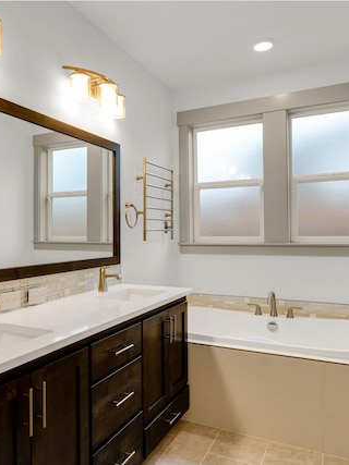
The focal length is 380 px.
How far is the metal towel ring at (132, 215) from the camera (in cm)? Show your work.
Endpoints: (130, 202), (130, 229)
True span ≈ 19.8 cm
Span in the image = 229 - 202 = 27 px
Distance = focal length · true span / span in the image = 380 · 19.8 / 27 = 278.7 cm
